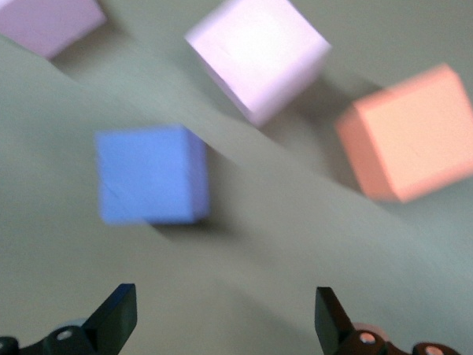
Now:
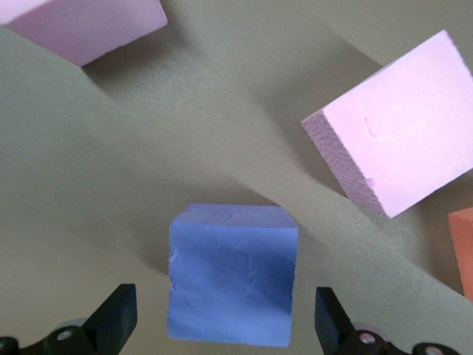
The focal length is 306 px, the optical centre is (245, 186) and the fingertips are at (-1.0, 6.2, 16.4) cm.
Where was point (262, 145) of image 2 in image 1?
[179, 92]
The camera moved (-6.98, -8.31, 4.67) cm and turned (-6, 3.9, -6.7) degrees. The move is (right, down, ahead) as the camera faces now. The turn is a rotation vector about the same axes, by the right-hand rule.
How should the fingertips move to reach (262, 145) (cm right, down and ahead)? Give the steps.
In image 1: (179, 92)
Lens distortion: small
Corrected for the turn = (179, 92) rotated by (6, -3.9, 6.7) degrees = (168, 45)
Disparity in y = 45 - 145 = -100 px
Pixels from centre = 45 - 186 = -141 px
Depth = (focal length * move down - pixels from centre * move ahead) / disparity = (306 * (-8.31) - (-141) * 4.67) / (-100) = (-2542.86 - (-658.47)) / (-100) = -1884.39 / (-100) = 18.8 cm
Right of the camera = (x - centre x) * depth / focal length = (262 - 245) * 18.8 / 306 = 1.0 cm
Down from the camera = (y - centre y) * depth / focal length = (145 - 186) * 18.8 / 306 = -2.5 cm
Offset = (right, down, depth) - fingertips = (1.0, -2.5, 18.8) - (-1.0, 6.2, 16.4) = (2.0, -8.7, 2.4) cm
Between the fingers? no
